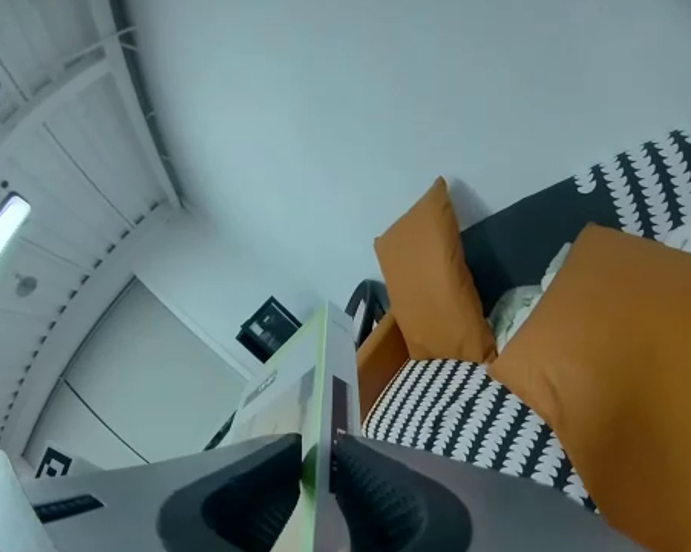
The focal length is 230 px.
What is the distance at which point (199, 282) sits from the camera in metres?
2.546

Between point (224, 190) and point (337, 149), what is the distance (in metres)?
1.342

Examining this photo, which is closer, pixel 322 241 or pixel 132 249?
pixel 322 241

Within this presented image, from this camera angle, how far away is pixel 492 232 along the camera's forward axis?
2.152ft

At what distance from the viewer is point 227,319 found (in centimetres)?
255.2

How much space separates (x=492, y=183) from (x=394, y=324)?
0.650 meters

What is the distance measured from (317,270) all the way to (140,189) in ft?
7.527

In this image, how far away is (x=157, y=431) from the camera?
6.455ft

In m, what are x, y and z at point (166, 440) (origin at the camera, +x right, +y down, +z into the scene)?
(-2.311, 2.037, 1.976)

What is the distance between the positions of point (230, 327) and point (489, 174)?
2785mm

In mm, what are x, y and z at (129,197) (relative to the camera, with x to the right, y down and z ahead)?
(-2312, -995, 1947)

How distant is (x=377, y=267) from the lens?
1261 millimetres

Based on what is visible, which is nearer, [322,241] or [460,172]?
[460,172]

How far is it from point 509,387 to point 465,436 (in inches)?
7.48

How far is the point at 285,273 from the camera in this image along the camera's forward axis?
7.624 feet

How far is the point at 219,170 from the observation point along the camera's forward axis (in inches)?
61.99

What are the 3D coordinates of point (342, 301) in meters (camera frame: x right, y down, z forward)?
(-0.023, 0.208, 1.921)

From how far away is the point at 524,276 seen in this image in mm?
598

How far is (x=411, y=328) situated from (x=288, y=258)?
4.672 feet

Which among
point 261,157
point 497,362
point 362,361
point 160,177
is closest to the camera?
point 497,362

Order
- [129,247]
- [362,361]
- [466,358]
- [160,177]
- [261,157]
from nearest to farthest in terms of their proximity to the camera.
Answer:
1. [466,358]
2. [362,361]
3. [261,157]
4. [160,177]
5. [129,247]

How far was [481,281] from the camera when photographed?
0.742 meters

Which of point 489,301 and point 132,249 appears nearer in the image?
point 489,301
